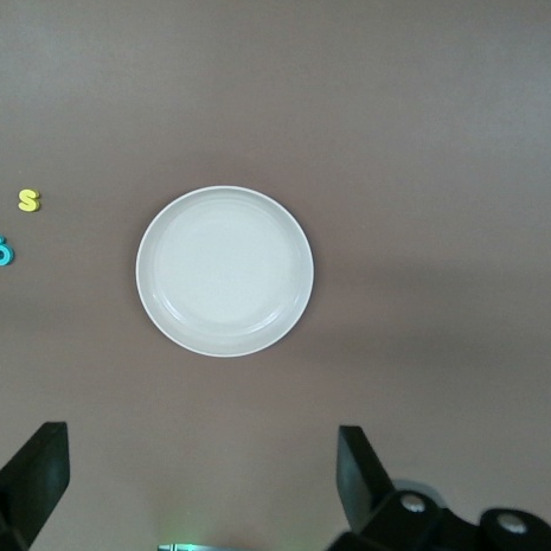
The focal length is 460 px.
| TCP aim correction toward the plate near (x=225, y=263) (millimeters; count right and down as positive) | [+1, -22] |
